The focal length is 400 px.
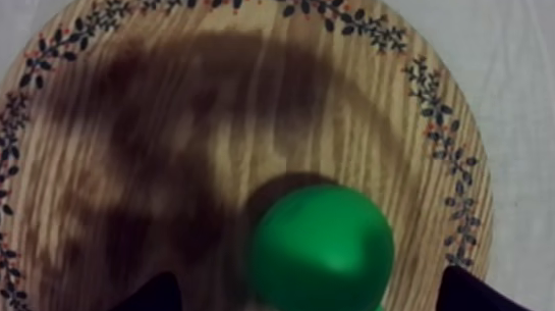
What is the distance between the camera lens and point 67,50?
199mm

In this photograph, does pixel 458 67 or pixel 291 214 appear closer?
pixel 291 214

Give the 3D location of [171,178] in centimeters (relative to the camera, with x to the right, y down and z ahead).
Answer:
(-5.8, 1.3, 21.1)

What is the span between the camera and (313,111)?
21.8 cm

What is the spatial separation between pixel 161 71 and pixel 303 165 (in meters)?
0.095

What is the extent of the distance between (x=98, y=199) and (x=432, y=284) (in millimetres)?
201

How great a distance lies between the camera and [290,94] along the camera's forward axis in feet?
0.711

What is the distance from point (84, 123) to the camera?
0.204m

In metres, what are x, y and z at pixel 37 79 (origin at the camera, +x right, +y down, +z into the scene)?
(-0.141, -0.045, 0.196)

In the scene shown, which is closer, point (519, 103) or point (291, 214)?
point (291, 214)

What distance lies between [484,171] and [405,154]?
0.054 meters

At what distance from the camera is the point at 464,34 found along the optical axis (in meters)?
0.230

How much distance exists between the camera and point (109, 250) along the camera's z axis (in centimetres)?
20.7

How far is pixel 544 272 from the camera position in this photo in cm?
23.7

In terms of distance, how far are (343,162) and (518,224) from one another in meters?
0.139

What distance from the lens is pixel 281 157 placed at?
0.711ft

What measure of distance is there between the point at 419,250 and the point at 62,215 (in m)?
0.209

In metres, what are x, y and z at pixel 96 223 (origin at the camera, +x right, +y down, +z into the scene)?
(-0.104, 0.038, 0.206)

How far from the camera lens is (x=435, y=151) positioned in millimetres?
217

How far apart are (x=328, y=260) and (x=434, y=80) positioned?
12.5 centimetres
